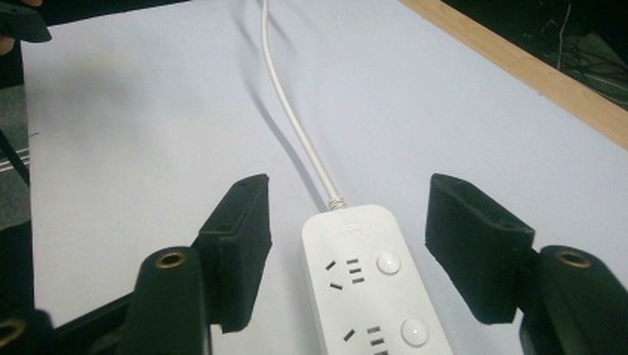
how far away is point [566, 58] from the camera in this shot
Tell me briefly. From where the picture was taken, point [566, 58] is about 1557 mm away.
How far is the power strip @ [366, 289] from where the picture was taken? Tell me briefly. Seen from the camera, the power strip @ [366, 289] lies at a depth of 190 mm.
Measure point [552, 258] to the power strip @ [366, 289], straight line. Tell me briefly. Taking depth into account, point [552, 258] and the power strip @ [366, 289] are 135 mm apart.
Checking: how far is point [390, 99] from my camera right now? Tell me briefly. Along the camera's viewing axis, point [390, 99] is 346 mm out.
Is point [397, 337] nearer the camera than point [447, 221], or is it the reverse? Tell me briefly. Of point [397, 337] and point [447, 221], nearest the camera position is point [447, 221].
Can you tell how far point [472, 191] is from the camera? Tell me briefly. Along the camera's viewing axis, point [472, 191] is 89 mm out.
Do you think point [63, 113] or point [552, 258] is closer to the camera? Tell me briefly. Measured from the camera, the closer of point [63, 113] and point [552, 258] is point [552, 258].
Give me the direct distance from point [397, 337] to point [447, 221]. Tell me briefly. The 3D distance between point [397, 337] and point [447, 221] comes to 113 mm.
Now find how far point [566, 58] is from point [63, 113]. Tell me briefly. Measured point to point, point [63, 113] and point [566, 58] are 2004 mm apart.
